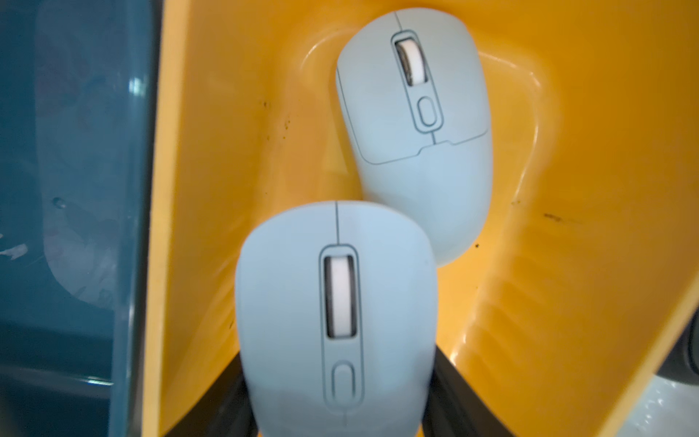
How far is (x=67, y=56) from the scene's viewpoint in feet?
0.351

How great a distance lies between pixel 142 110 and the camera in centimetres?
6.2

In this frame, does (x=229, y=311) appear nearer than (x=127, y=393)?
No

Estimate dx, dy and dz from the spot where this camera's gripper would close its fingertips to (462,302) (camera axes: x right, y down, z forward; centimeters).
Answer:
(7.1, 0.0, 5.1)

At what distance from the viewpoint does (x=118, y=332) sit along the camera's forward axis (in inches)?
2.96

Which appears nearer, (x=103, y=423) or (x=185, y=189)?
(x=185, y=189)

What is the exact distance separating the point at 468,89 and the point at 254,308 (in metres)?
0.096

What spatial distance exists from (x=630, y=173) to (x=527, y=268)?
0.055m

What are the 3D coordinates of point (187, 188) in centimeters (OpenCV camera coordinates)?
(-4.6, -0.6, 7.2)

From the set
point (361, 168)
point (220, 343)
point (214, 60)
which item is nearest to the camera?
point (214, 60)

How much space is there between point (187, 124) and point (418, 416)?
9.9 centimetres

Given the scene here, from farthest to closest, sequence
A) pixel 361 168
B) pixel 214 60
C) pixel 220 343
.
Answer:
pixel 220 343
pixel 361 168
pixel 214 60

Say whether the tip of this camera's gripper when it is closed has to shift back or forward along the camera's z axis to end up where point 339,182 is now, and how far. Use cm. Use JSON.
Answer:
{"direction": "forward", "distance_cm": 3.1}

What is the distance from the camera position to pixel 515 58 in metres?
0.113

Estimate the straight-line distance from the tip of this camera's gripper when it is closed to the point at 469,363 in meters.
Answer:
0.098

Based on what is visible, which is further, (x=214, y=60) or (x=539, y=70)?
(x=539, y=70)

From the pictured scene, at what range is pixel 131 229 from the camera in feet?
0.223

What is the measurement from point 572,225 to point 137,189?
0.545 ft

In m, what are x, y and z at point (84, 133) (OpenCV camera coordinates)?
(-0.122, -0.034, 0.115)

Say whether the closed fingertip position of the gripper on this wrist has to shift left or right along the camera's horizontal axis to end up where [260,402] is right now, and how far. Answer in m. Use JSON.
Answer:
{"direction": "left", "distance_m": 0.022}

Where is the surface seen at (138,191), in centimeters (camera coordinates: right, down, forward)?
(-5.5, -0.5, 6.6)

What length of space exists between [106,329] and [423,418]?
0.171 meters

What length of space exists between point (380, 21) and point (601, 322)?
0.137 m

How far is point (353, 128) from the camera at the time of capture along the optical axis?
9.6cm

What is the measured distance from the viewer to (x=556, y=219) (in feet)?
0.386

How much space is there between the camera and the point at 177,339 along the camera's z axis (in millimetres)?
84

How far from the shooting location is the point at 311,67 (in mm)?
115
